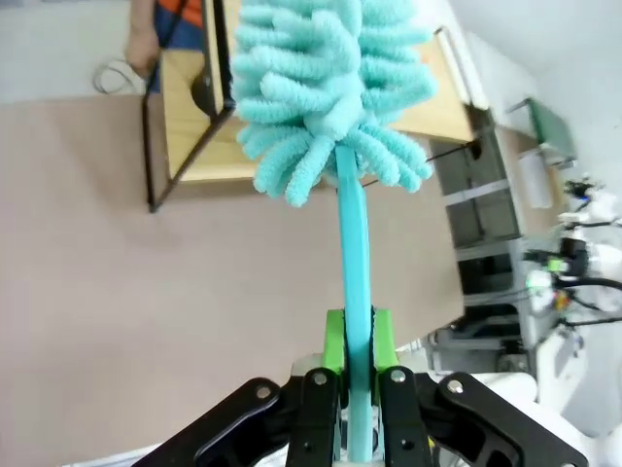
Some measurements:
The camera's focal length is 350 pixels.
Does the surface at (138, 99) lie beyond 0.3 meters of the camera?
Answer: yes
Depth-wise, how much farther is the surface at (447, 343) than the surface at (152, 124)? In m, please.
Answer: 1.71 meters
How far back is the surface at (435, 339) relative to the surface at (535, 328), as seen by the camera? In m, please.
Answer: 0.64 meters
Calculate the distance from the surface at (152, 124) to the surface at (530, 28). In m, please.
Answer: 2.87 meters
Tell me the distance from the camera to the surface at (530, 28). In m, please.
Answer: 2.03 meters
